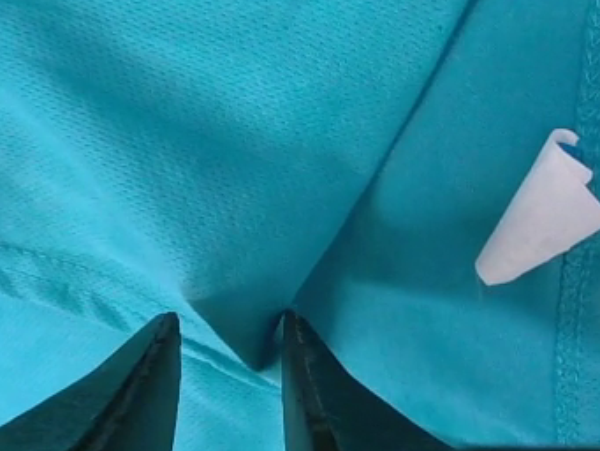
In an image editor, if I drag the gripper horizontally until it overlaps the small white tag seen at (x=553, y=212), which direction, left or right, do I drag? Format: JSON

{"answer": "right"}

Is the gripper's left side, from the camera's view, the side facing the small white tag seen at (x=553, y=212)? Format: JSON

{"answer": "no"}

